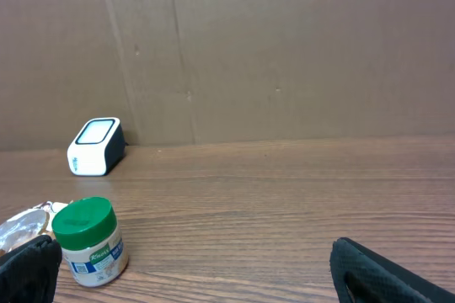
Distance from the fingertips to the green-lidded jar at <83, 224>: 235 millimeters.
